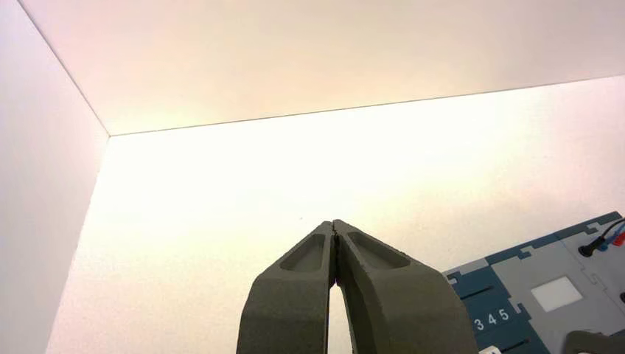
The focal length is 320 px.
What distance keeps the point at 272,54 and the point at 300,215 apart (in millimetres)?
279

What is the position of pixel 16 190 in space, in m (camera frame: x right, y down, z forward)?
(-0.361, 0.015, 0.387)

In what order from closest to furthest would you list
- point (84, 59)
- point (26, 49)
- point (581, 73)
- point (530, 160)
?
point (26, 49) < point (84, 59) < point (530, 160) < point (581, 73)

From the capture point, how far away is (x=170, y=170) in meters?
0.564

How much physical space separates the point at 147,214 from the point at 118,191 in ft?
0.259

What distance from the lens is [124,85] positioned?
0.543 metres

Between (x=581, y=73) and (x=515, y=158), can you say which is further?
(x=581, y=73)

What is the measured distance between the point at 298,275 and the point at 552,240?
0.418m

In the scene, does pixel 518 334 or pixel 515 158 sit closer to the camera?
pixel 518 334

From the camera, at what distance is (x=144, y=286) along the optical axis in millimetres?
440

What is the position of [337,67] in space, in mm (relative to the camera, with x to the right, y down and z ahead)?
(47, -203, 584)

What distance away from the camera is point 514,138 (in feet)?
1.968

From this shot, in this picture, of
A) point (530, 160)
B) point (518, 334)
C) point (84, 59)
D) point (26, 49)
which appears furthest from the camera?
point (530, 160)

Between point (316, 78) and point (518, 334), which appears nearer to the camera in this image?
point (518, 334)

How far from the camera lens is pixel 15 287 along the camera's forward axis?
0.369m

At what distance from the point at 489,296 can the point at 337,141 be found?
355 millimetres

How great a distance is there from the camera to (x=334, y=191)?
0.533m

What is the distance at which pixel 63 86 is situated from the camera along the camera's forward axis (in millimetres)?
500

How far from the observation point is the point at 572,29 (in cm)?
60.2

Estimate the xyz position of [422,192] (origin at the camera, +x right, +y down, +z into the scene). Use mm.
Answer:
(184, 23, 529)

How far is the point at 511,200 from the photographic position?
1.692 ft

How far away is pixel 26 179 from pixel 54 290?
0.151m
